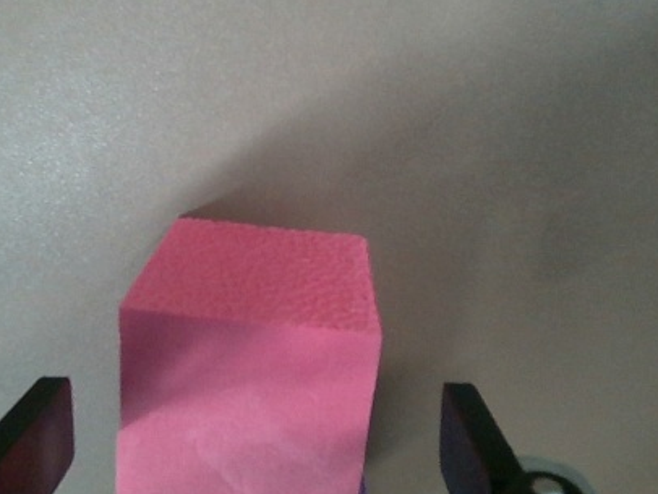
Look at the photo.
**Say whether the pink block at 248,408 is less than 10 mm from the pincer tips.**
no

